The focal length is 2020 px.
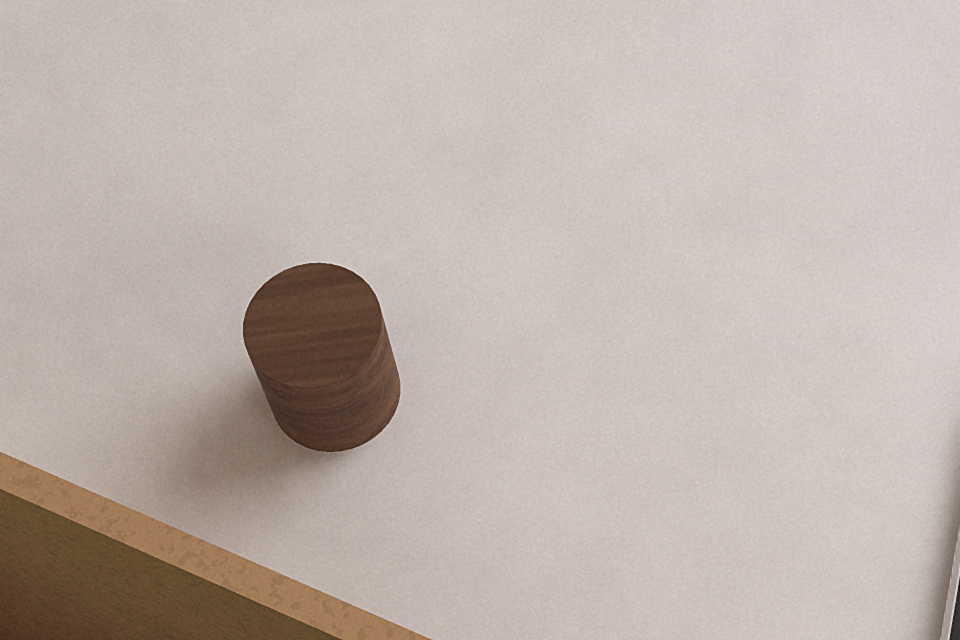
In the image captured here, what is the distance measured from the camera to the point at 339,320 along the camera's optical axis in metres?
0.566

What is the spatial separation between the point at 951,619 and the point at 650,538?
0.282 ft

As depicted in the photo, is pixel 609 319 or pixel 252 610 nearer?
pixel 252 610

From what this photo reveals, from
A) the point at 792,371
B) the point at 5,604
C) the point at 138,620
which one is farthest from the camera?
the point at 792,371

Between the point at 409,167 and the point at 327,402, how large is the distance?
10.4cm

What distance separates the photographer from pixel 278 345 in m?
0.564

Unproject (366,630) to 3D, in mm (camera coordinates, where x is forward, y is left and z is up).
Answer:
(390, 22, -60)

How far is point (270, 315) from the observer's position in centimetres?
56.9

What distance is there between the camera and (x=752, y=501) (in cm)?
57.7

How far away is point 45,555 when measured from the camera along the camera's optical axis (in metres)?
0.446

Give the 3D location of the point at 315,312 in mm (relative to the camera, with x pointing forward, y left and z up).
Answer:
(568, 46, 2)

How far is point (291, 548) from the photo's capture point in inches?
22.94

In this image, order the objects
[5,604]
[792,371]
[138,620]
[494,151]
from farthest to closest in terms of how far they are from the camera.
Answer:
[494,151], [792,371], [5,604], [138,620]

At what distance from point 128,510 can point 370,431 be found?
190mm

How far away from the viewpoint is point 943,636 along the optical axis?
54.7 centimetres

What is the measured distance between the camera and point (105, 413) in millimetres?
608

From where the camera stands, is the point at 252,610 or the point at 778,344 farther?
the point at 778,344

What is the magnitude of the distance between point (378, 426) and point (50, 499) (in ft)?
0.635

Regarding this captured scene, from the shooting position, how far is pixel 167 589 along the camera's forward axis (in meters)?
0.421

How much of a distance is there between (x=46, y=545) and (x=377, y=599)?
15.4cm

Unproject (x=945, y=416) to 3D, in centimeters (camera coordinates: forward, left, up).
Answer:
(58.4, -13.5, -2.8)

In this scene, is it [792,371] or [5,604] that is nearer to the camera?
[5,604]

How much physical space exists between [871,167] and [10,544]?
11.83 inches
